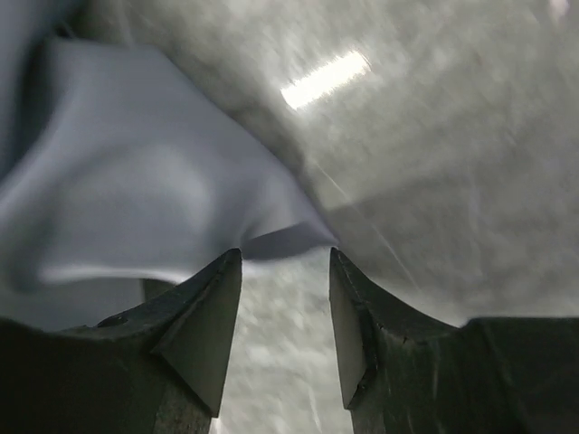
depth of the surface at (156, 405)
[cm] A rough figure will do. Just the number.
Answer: 7
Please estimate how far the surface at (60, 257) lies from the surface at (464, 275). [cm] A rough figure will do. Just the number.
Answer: 16
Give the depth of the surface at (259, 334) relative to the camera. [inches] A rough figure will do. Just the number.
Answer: 7
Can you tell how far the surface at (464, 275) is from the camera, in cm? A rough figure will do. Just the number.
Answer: 13
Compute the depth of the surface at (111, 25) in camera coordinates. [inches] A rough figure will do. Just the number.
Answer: 6
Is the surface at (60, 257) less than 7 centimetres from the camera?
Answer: nope
